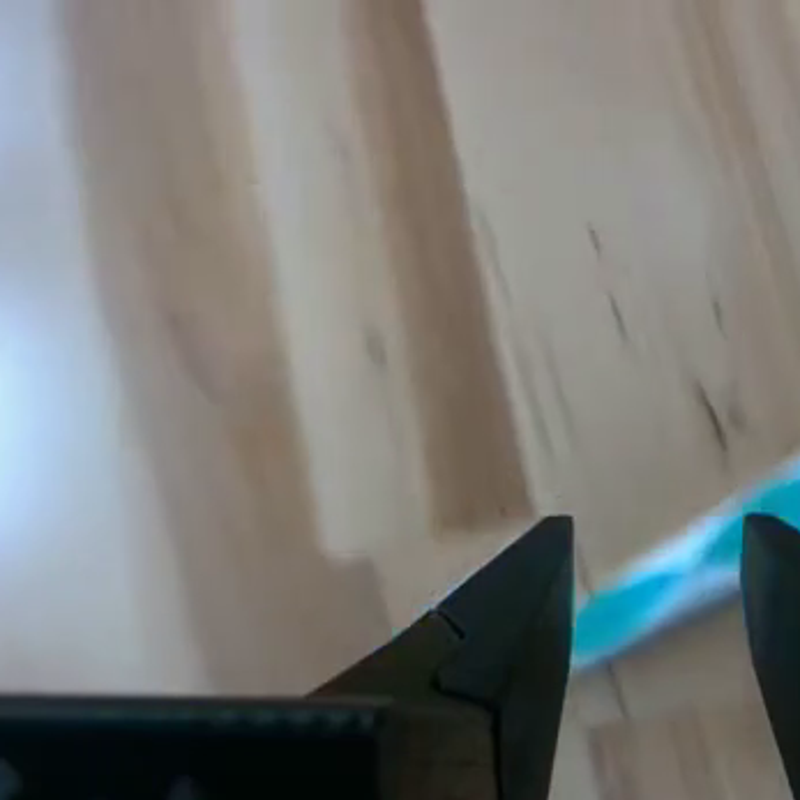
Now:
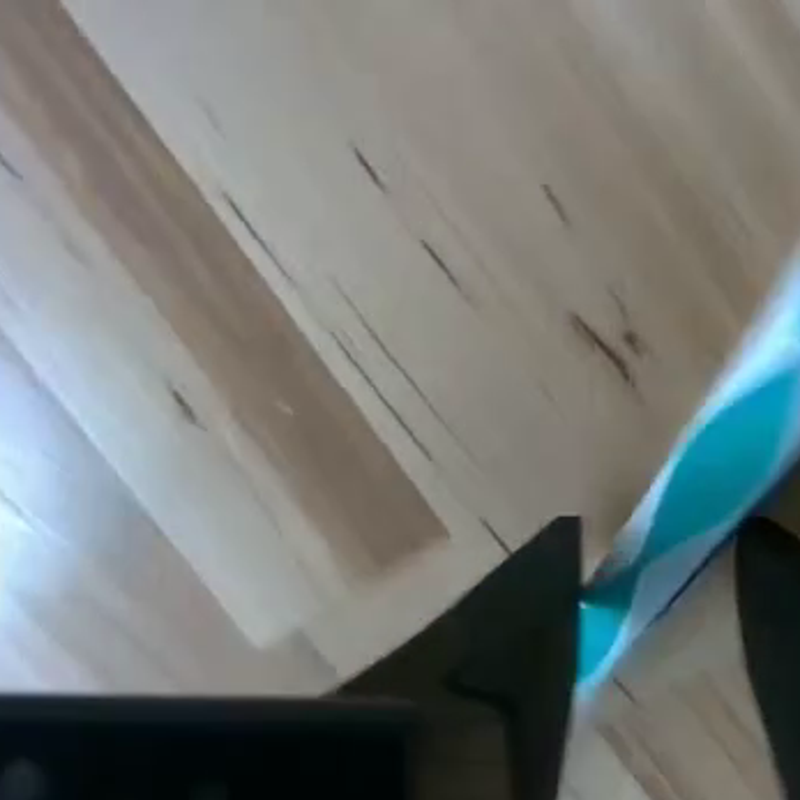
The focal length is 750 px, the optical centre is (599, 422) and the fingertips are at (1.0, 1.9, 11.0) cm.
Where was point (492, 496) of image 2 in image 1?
[581, 494]
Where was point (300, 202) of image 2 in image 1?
[536, 246]
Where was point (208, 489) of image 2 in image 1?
[358, 417]
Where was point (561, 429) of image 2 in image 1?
[657, 464]
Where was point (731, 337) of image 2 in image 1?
out of view
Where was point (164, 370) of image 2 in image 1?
[375, 321]
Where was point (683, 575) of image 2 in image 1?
[699, 604]
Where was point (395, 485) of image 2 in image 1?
[509, 462]
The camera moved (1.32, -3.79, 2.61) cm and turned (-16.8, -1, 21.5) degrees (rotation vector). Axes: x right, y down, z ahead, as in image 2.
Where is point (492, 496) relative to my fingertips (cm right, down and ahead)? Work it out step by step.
In image 1: (581, 494)
Lens distortion: small
Corrected for the turn = (581, 494) rotated by (16.8, 1, -21.5) degrees = (580, 276)
Disparity in y = 276 - 496 = -220 px
Pixels from centre = 276 - 422 = -146 px
Depth = (focal length · move down - pixels from centre · move ahead) / disparity = (750 · (-3.79) - (-146) · 2.61) / (-220) = (-2842.5 - (-381.06)) / (-220) = -2461.44 / (-220) = 11.2 cm
Right of the camera = (x - centre x) · depth / focal length = (492 - 599) · 11.2 / 750 = -1.6 cm
Down from the camera = (y - centre y) · depth / focal length = (496 - 422) · 11.2 / 750 = 1.1 cm
From the fingertips = (right, down, depth) - fingertips = (-1.6, 1.1, 11.2) - (1.0, 1.9, 11.0) = (-2.6, -0.8, 0.2) cm
Would the fingertips close on that exact spot? maybe
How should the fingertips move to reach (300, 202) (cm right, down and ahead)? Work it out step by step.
In image 1: (536, 246)
Lens distortion: small
Corrected for the turn = (536, 246) rotated by (16.8, 1, -21.5) degrees = (431, 35)
Disparity in y = 35 - 202 = -167 px
Pixels from centre = 35 - 422 = -387 px
Depth = (focal length · move down - pixels from centre · move ahead) / disparity = (750 · (-3.79) - (-387) · 2.61) / (-167) = (-2842.5 - (-1010.07)) / (-167) = -1832.43 / (-167) = 11.0 cm
Right of the camera = (x - centre x) · depth / focal length = (300 - 599) · 11.0 / 750 = -4.4 cm
Down from the camera = (y - centre y) · depth / focal length = (202 - 422) · 11.0 / 750 = -3.2 cm
From the fingertips = (right, down, depth) - fingertips = (-4.4, -3.2, 11.0) - (1.0, 1.9, 11.0) = (-5.4, -5.1, 0.0) cm
Would the fingertips close on that exact spot? no
